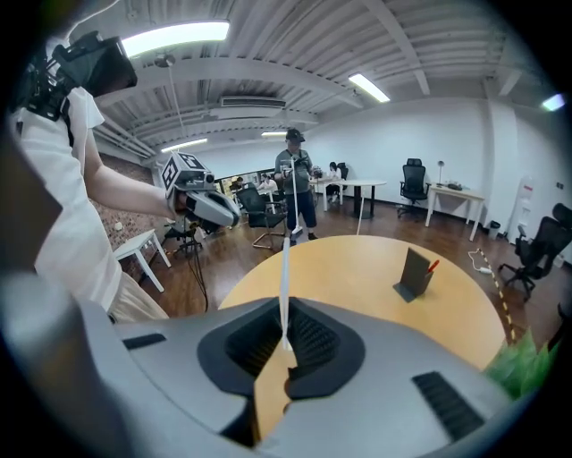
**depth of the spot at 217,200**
26 cm

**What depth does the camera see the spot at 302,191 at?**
176 cm

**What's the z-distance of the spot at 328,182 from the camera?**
320 cm

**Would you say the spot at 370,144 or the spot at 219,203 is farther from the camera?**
the spot at 370,144

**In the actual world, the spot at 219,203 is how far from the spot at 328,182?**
336 cm

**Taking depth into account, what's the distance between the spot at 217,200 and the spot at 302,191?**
161 cm

